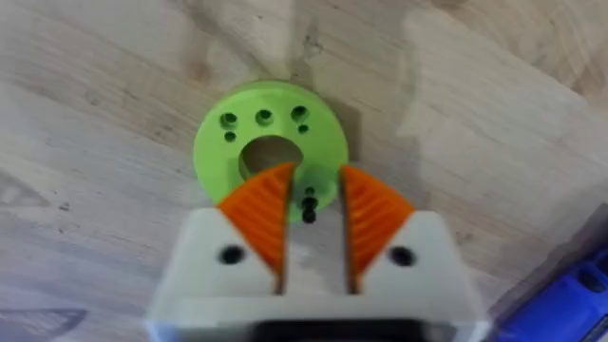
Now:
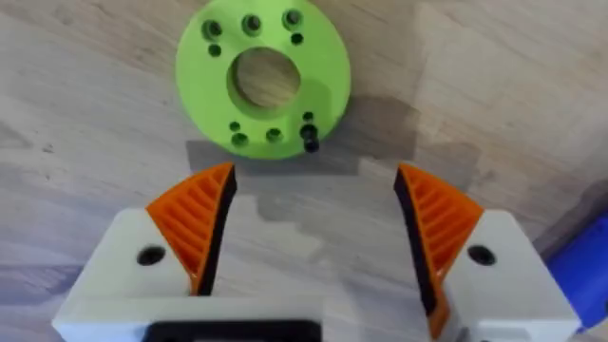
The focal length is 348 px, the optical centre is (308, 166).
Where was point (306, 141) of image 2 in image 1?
[304, 212]
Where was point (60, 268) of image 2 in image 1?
[63, 312]
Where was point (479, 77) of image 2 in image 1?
[460, 157]
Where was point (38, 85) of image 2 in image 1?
[61, 153]
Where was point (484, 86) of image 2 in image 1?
[464, 165]
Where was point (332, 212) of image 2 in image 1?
[325, 266]
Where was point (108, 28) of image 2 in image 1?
[132, 108]
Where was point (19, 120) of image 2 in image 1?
[40, 182]
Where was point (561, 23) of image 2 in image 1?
[530, 116]
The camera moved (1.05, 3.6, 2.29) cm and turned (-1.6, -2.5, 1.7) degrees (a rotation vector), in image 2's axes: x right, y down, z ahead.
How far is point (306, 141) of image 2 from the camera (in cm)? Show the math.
In image 1: (304, 212)
Lens distortion: small
With the camera's turn undone = (304, 212) rotated by (1.6, 2.5, -1.7) degrees = (320, 202)
Shift in y = 202 − 141 = 61 px
Pixels from centre = 202 − 166 = 36 px
Depth = (focal length × move down − pixels from centre × move ahead) / shift = (348 × 3.6 − 36 × 2.29) / 61 = (1252.8 − 82.44) / 61 = 1170.36 / 61 = 19.2 cm
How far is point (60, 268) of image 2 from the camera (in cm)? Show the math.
In image 1: (63, 312)
Lens distortion: small
With the camera's turn undone = (63, 312) rotated by (1.6, 2.5, -1.7) degrees = (92, 303)
Shift in y = 303 − 268 = 35 px
Pixels from centre = 303 − 166 = 137 px
Depth = (focal length × move down − pixels from centre × move ahead) / shift = (348 × 3.6 − 137 × 2.29) / 35 = (1252.8 − 313.73) / 35 = 939.07 / 35 = 26.8 cm
